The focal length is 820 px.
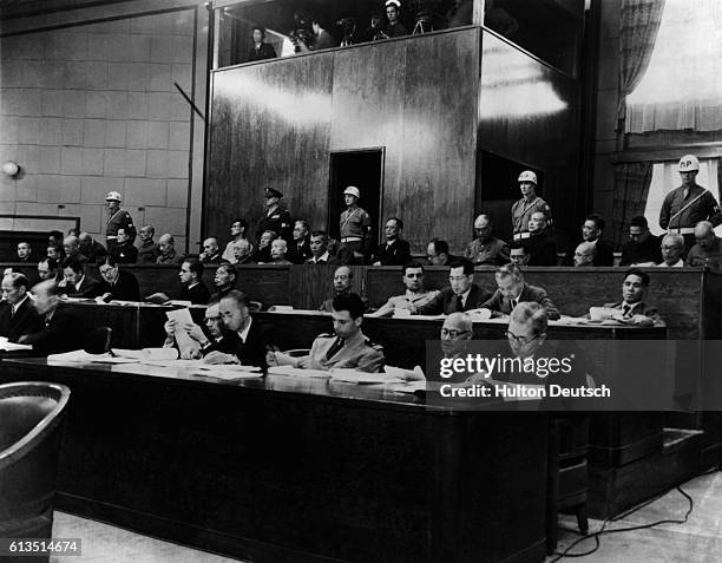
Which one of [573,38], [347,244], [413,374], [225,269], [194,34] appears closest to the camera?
[413,374]

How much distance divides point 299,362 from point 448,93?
4827mm

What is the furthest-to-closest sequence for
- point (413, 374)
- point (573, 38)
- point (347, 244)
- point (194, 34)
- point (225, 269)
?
point (194, 34), point (573, 38), point (347, 244), point (225, 269), point (413, 374)

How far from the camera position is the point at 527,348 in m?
3.44

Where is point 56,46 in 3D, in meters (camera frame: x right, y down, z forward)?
(-4.53, -3.49, 12.23)

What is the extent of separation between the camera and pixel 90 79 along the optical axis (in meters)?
12.2

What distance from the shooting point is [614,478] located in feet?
13.2

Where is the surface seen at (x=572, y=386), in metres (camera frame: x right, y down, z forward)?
(0.98, 0.49, 3.81)

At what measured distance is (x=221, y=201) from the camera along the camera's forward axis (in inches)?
406

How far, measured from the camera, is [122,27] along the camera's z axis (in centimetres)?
1211

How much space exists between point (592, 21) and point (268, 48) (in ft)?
13.3

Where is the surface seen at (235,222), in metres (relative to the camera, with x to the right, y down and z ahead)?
(-1.38, -0.65, 9.02)

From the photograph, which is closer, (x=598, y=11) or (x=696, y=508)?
(x=696, y=508)

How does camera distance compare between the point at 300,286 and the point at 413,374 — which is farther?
the point at 300,286

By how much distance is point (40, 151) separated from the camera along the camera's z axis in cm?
1227

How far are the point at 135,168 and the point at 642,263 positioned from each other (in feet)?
26.4

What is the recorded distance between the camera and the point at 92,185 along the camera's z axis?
12.2 metres

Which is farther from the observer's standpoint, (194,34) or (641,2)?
(194,34)

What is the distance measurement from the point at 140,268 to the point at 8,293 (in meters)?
2.55

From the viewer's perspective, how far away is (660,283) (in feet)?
18.1

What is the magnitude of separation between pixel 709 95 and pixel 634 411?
19.8ft

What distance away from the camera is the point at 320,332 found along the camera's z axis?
16.5 ft

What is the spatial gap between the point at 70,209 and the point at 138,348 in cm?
725
